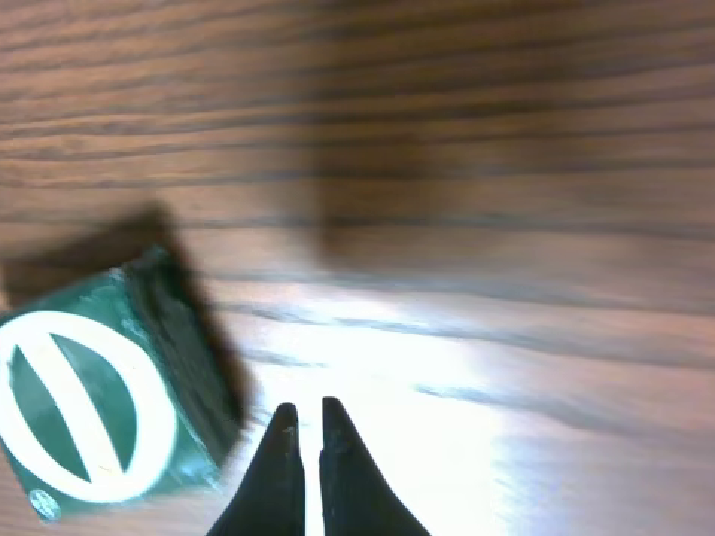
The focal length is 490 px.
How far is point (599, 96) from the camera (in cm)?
10.5
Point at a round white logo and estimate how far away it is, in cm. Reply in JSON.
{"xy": [115, 484], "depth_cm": 13.1}
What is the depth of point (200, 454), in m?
0.124
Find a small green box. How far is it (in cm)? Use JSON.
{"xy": [93, 372], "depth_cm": 12.4}
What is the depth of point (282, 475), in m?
0.067
